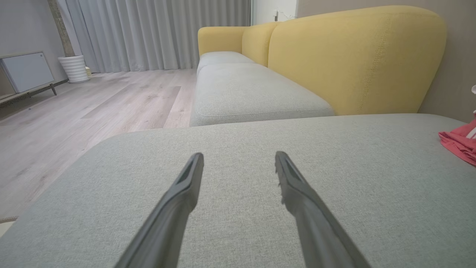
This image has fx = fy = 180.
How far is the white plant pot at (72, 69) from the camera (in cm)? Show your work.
Actual size ≈ 28.2 cm
Edge pixels: (65, 71), (85, 66)
Size in the image = √((85 - 65)² + (71 - 66)²) = 21 px
Depth = focal length × actual size / size in the image = 180 × 28.2 / 21 = 241.7 cm
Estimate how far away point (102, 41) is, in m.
3.078
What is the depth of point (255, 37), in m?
1.842
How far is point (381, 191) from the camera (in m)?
0.258
